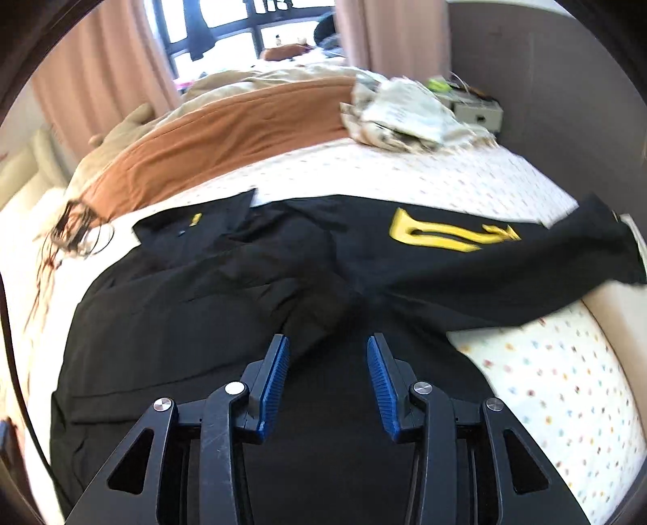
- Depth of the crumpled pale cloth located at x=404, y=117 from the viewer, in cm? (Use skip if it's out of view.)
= 49.2
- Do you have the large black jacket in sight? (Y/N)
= Y
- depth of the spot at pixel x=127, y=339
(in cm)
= 25.6
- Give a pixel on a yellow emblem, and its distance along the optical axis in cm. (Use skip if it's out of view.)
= x=449, y=234, 29.1 centimetres
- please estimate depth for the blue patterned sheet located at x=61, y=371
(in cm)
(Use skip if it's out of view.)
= skip
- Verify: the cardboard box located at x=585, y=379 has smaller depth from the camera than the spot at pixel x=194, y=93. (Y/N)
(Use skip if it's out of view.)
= skip
